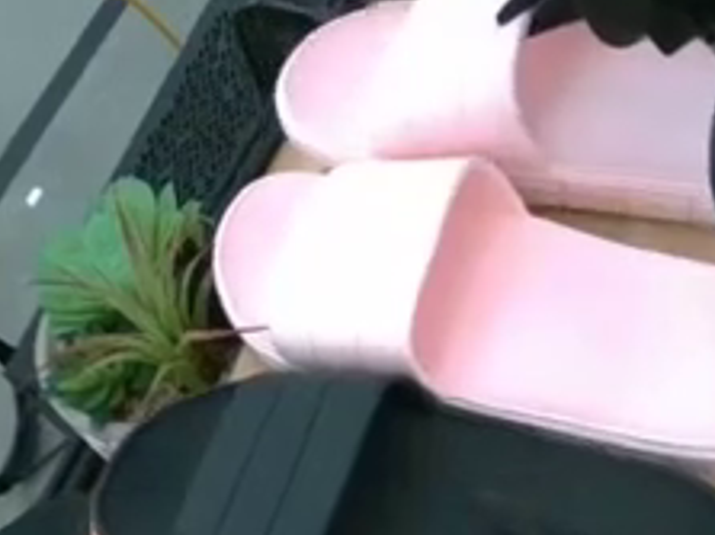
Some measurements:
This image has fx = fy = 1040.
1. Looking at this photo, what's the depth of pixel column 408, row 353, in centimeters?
38.3 centimeters
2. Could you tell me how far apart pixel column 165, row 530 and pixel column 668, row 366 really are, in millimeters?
192 millimeters
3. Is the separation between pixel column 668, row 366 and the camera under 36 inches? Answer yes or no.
yes
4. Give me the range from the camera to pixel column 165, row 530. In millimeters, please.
383 millimeters
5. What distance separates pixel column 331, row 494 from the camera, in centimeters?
35.3 centimeters
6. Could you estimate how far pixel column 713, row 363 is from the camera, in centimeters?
38.0 centimeters
